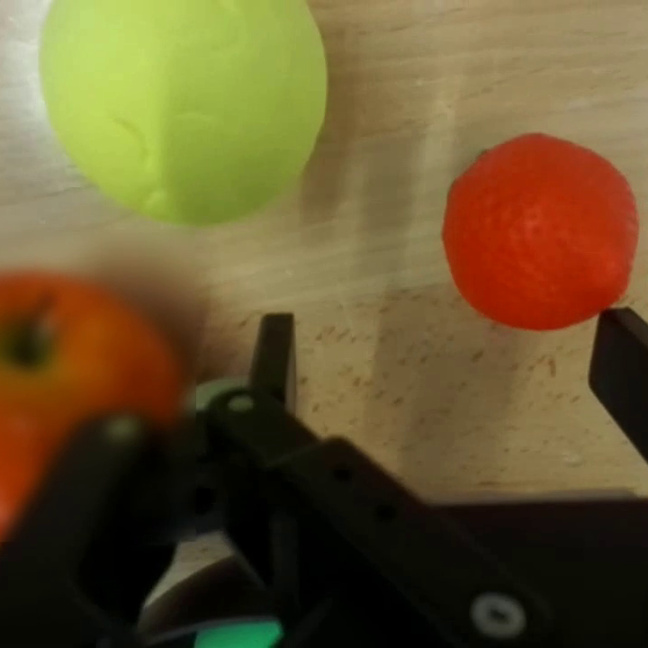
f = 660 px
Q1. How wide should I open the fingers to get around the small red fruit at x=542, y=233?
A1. 4 cm

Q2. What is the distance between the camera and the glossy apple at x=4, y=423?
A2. 14 cm

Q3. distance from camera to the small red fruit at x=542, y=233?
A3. 13 cm

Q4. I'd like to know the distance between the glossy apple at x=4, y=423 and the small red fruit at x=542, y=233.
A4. 12 cm

